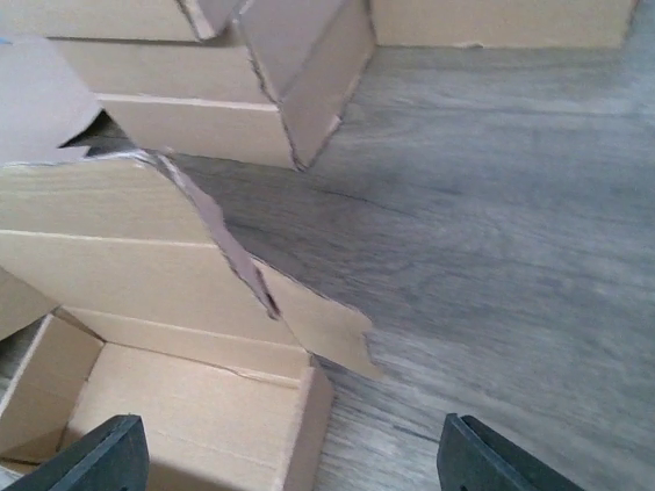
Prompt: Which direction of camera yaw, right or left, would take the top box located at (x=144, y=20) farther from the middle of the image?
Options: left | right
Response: right

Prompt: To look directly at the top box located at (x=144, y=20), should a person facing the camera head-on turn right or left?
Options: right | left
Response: right

